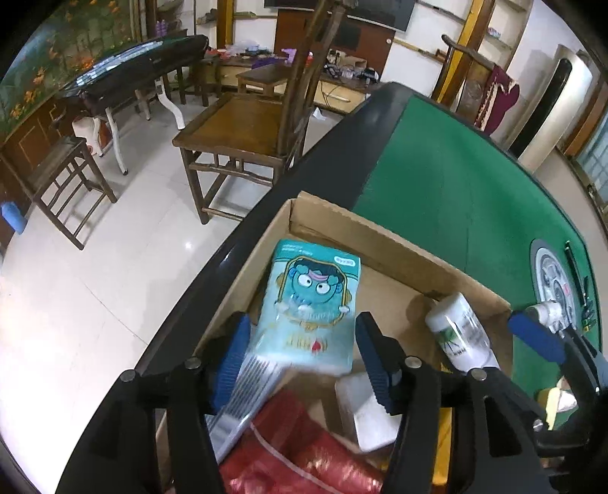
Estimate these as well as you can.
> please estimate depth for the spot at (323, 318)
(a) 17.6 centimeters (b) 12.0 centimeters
b
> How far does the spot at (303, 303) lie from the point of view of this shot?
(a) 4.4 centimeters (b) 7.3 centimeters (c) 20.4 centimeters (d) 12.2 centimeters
d
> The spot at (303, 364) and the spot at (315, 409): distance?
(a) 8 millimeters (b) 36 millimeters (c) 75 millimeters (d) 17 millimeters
b
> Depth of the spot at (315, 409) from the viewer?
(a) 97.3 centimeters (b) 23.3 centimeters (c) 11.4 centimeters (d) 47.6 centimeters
c
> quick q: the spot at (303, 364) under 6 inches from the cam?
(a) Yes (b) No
a
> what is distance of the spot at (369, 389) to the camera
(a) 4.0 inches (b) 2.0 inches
a
